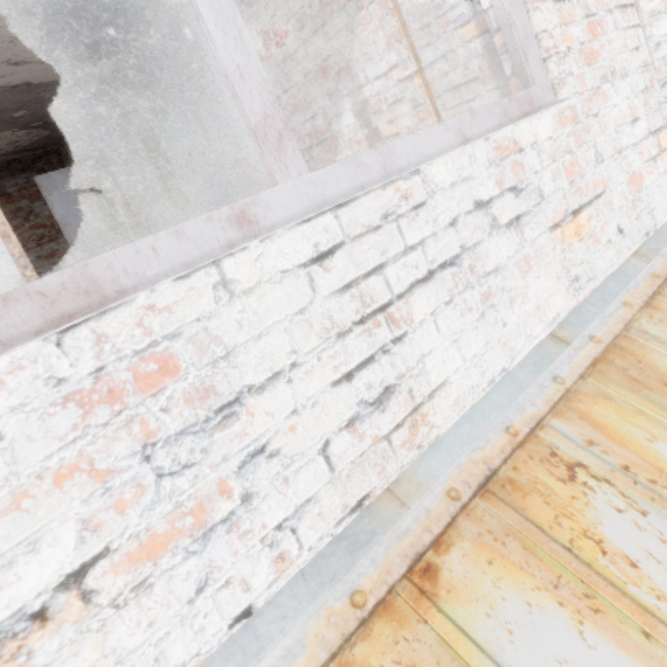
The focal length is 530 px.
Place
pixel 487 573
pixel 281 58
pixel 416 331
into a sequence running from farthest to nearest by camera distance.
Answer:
pixel 281 58 > pixel 416 331 > pixel 487 573

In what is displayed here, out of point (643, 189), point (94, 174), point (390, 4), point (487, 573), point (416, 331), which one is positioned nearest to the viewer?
point (487, 573)

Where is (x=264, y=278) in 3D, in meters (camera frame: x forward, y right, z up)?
(1.20, -0.15, 0.13)

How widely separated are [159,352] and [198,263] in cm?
25

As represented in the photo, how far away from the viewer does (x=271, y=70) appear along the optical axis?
3989mm

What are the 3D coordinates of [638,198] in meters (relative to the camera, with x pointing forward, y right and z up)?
(2.09, 1.32, 0.58)

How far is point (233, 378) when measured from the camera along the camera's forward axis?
1173mm

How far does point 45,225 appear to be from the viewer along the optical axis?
10.2 metres

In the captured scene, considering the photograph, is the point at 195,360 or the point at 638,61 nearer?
the point at 195,360

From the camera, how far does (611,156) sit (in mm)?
1985

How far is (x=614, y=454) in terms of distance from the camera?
1381mm

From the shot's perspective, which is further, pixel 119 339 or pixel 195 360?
pixel 195 360

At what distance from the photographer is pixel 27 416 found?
990 millimetres

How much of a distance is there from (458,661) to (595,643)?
0.91ft

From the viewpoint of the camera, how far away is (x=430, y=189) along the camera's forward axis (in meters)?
1.46

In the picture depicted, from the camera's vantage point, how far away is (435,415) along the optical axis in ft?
4.83

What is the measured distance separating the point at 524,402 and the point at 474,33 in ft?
6.63

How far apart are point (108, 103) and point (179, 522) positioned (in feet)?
23.9

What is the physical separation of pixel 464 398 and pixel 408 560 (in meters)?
0.47

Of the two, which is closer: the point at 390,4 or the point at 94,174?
the point at 390,4

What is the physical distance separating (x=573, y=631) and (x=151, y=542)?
850 millimetres

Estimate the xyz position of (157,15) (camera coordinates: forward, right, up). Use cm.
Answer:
(492, -166, 304)

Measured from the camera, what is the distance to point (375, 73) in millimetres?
3179
